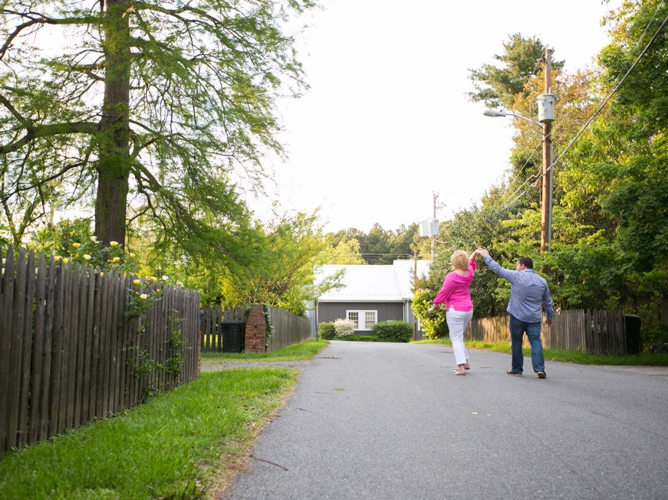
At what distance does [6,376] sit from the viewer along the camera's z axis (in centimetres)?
417

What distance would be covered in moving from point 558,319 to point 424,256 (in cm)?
4538

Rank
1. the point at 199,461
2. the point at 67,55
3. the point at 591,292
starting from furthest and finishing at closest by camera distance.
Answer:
the point at 591,292 > the point at 67,55 > the point at 199,461

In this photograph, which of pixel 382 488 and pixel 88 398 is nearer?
pixel 382 488

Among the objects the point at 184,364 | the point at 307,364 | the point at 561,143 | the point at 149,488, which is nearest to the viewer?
the point at 149,488

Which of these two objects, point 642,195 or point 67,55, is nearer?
point 67,55

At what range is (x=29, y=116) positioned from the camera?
993 cm

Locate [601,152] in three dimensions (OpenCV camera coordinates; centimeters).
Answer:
(685, -249, 1523)

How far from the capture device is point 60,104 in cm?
1000

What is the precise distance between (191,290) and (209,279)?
3.86 meters

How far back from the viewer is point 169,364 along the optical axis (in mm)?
7572

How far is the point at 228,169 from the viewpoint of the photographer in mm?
11189

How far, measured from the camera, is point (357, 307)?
1844 inches

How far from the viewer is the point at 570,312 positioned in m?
15.9

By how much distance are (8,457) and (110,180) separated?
23.9 feet

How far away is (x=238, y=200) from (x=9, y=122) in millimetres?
4084

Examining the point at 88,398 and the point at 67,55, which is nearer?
the point at 88,398

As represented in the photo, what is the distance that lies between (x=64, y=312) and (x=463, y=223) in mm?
24494

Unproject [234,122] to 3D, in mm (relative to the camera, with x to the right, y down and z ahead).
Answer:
(-1768, -2272, 10578)

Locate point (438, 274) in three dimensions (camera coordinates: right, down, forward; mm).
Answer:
(5341, 1256, 30492)

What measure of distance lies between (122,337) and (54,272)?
62.8 inches

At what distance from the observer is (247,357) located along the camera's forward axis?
14.5m

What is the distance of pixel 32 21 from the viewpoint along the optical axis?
1037cm
